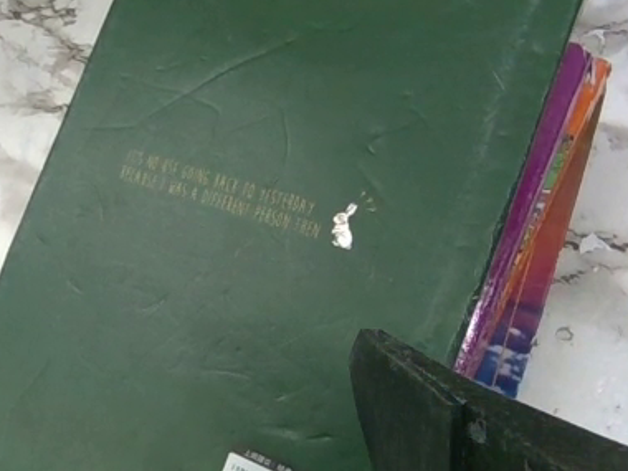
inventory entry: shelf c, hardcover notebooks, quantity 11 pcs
**Question:** Quick sanity check: pixel <395, 15> more than 0.1 m out from the camera? (Y/N)
**Answer:** Y

**Question:** Find the distance between the dark green book at <270, 218> and pixel <463, 410>. (Unit: m)
**Answer:** 0.128

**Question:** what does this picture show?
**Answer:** it's a close-up from above of a worn green book lying on top of some brightly colored books or booklets.

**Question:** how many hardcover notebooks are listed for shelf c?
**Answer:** the entry lists 11 pcs.

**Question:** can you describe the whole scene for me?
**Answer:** a big dark green book with gold lettering and a little white rabbit on its cover fills most of the view. some colorful books or booklets in purple, orange and red stick out from under its right side. a dark gripper finger reaches in from the bottom right.

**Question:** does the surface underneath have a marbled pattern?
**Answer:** yes, it does

